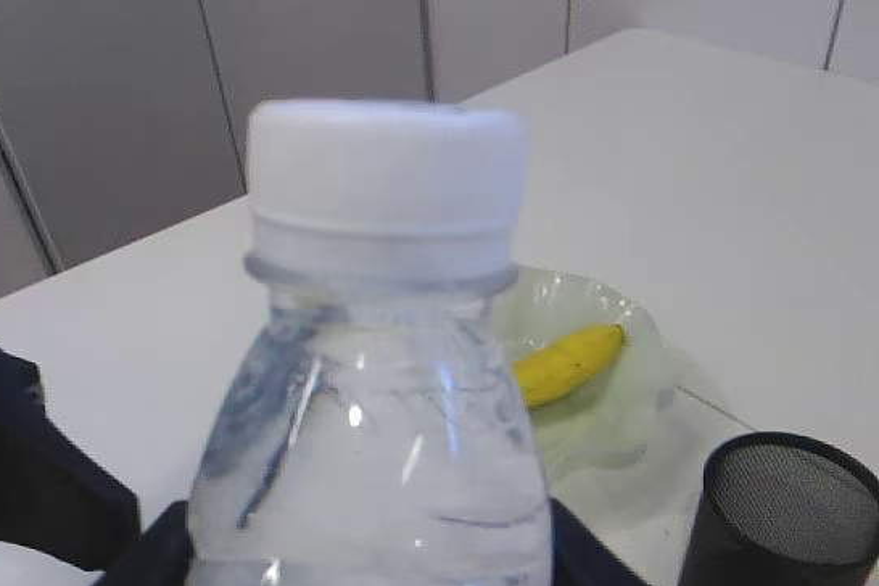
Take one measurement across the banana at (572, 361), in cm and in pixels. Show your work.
Real span ≈ 3.6 cm
Edge pixels: (561, 338), (582, 381)
Span in the image = sqrt((582 - 561)^2 + (381 - 338)^2) = 48 px
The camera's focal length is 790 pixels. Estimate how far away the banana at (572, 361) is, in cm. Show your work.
Depth = focal length * real span / span in the image = 790 * 3.6 / 48 = 59.2 cm
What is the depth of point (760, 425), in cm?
56.3
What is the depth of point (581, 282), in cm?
62.9
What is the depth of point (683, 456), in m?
0.55
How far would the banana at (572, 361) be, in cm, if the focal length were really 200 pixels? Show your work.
Depth = focal length * real span / span in the image = 200 * 3.6 / 48 = 15.0 cm
